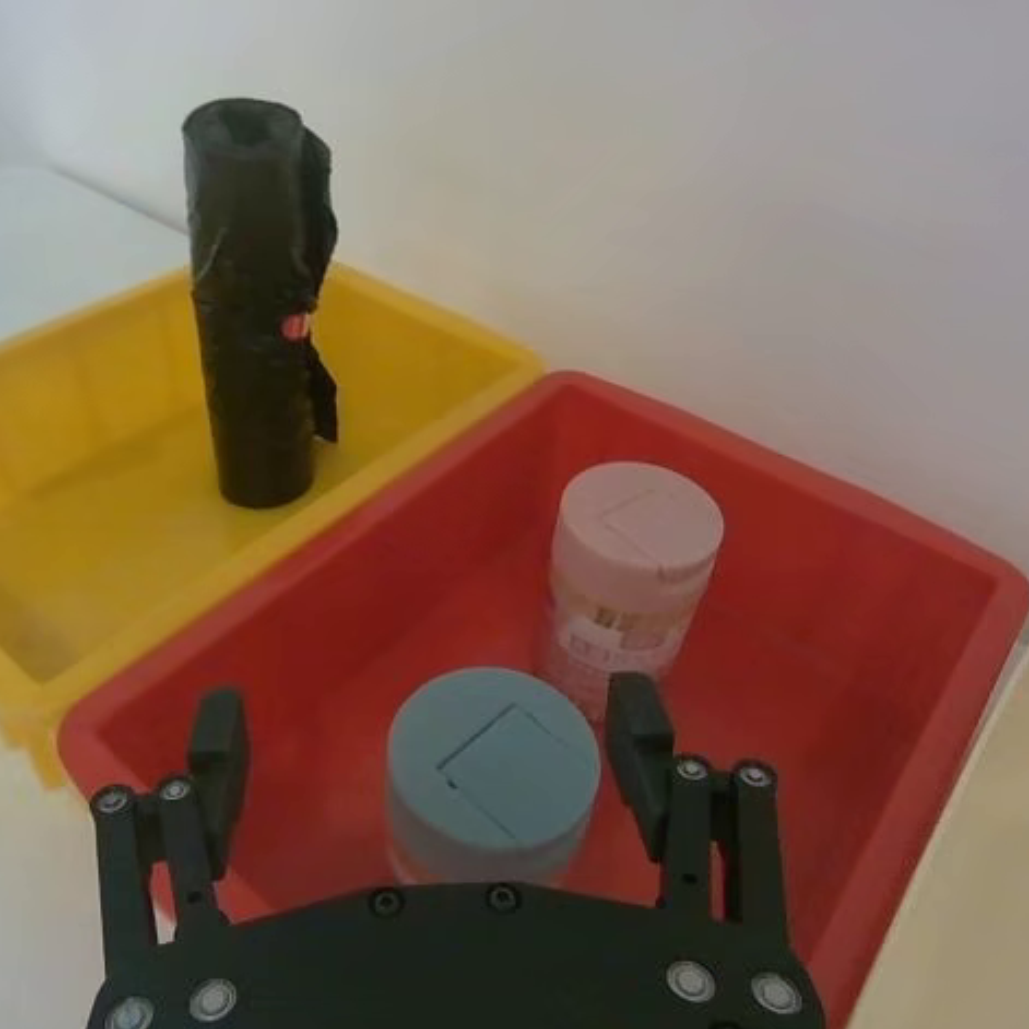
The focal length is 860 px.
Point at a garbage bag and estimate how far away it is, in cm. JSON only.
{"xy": [263, 306], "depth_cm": 30.5}
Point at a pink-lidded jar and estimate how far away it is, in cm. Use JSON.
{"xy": [628, 556], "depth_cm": 24.5}
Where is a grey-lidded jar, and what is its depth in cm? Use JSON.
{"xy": [494, 778], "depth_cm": 18.9}
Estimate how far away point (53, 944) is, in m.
0.242
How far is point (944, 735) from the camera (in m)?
0.214
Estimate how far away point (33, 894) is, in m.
0.251
